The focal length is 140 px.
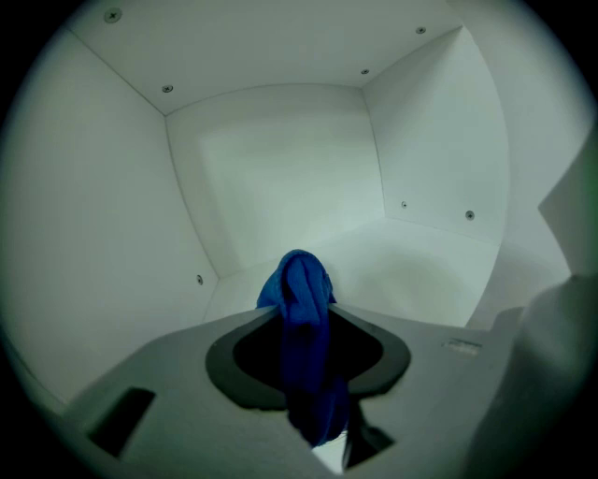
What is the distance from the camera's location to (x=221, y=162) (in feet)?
0.622

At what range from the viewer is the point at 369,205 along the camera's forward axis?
0.296 metres

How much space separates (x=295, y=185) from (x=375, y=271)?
185mm

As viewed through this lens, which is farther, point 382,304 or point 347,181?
point 347,181

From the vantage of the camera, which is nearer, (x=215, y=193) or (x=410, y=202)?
(x=215, y=193)

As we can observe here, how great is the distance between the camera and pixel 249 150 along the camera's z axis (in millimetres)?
198

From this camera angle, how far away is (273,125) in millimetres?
195

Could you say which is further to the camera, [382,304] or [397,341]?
[382,304]

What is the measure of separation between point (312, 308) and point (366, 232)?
0.230m

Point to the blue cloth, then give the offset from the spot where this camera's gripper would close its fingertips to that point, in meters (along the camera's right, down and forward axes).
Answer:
[301, 286], offset (-0.008, -0.021, -0.018)

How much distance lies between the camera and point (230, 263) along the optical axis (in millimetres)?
241

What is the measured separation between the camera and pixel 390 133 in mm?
215

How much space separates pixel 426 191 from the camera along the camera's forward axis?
199 millimetres

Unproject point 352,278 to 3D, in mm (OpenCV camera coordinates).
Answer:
(66, 51, 171)

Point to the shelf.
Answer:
(424,272)

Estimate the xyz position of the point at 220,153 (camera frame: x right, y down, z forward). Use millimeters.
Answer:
(-127, -133, 184)

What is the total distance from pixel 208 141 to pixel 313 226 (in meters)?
0.234

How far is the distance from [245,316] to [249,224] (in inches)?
7.18

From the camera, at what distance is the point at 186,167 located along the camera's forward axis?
172mm
